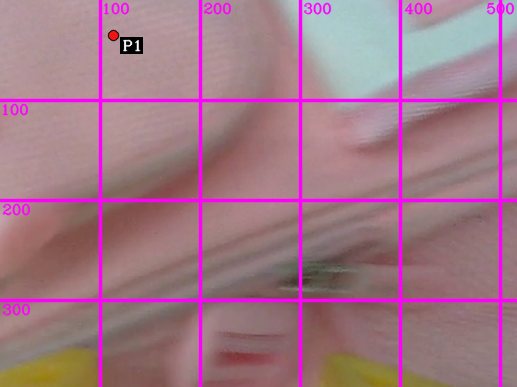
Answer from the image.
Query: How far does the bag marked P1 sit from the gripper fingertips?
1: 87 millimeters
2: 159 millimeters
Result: 1: 87 millimeters
